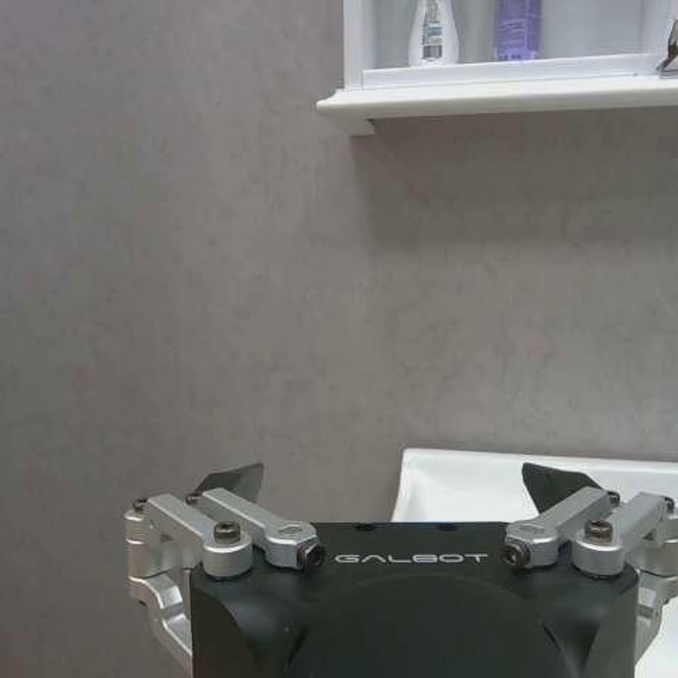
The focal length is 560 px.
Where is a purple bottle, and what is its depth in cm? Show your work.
Pixel: (519, 31)
Edge pixels: (496, 30), (538, 30)
Apparent size = 538 − 496 = 42 px
True size ≈ 4.0 cm
Depth = focal length × true size ÷ apparent size = 560 × 4.0 ÷ 42 = 53.3 cm
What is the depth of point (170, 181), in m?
0.69
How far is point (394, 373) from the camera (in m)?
0.68
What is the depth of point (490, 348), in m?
0.65
